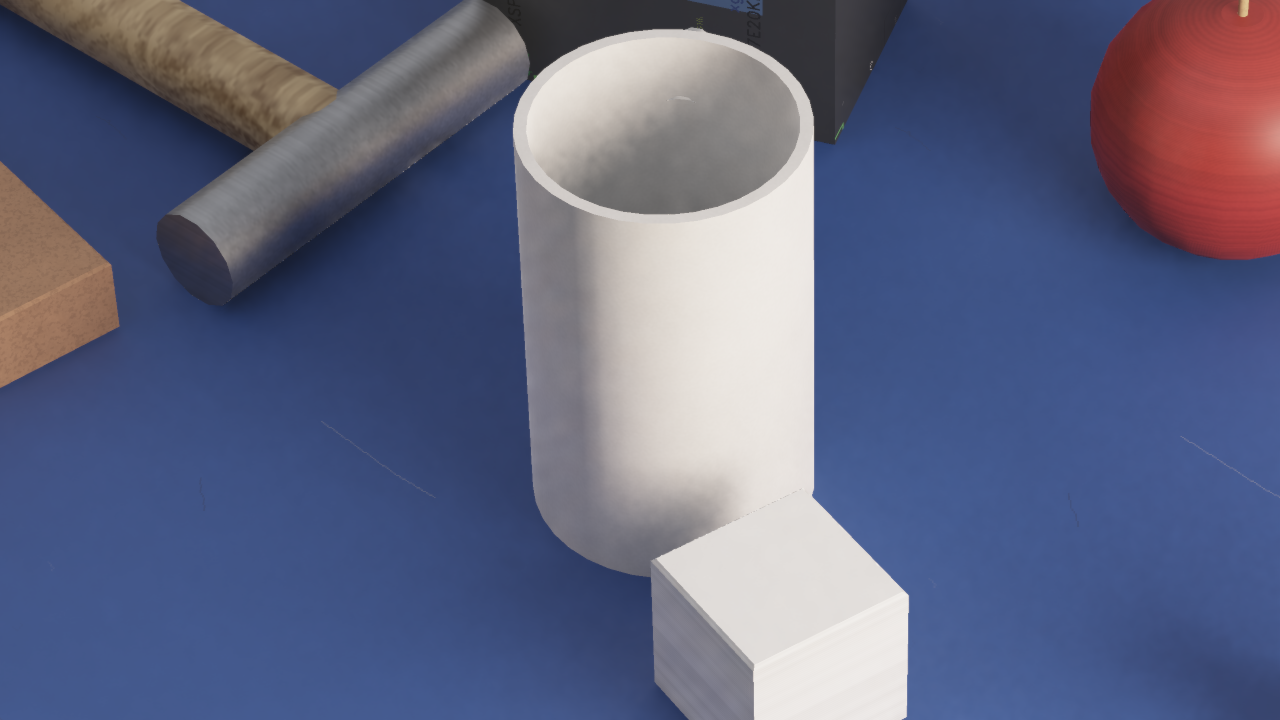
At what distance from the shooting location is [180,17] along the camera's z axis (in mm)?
1280

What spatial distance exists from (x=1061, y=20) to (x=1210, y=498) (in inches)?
7.20

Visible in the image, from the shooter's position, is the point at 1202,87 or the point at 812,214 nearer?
the point at 812,214

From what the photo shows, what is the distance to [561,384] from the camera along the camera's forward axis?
3.720 ft

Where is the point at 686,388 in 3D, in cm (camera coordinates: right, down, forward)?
(1.1, 0.6, 112.1)

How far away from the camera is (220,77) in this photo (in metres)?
1.266

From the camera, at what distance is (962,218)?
125.3 cm

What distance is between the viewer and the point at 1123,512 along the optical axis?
3.853 feet

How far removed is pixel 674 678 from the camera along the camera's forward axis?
1.125 m

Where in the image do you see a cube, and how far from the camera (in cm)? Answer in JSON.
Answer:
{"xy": [779, 622], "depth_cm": 109.3}

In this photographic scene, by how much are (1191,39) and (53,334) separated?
288 mm

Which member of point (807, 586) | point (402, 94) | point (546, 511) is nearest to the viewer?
point (807, 586)

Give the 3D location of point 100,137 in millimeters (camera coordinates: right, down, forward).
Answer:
(-140, -58, 1285)

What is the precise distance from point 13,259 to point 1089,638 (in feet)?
0.930

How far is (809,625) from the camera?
1.092 metres

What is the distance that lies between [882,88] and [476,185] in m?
0.111

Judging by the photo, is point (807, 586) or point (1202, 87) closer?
point (807, 586)

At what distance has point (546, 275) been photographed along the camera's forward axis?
1.115 metres

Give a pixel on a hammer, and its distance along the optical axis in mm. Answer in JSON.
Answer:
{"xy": [288, 120], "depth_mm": 1254}
